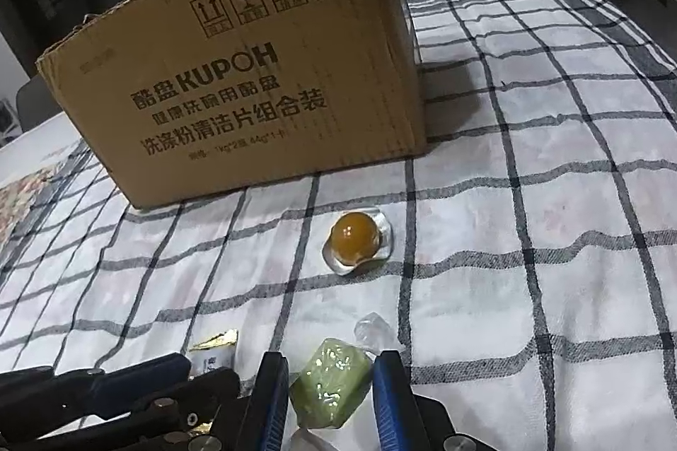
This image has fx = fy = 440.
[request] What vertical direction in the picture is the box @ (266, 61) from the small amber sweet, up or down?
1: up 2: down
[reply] 1
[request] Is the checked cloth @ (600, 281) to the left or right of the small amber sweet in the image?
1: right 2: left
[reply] 1
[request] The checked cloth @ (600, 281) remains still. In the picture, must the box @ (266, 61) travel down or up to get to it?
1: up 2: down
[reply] 2
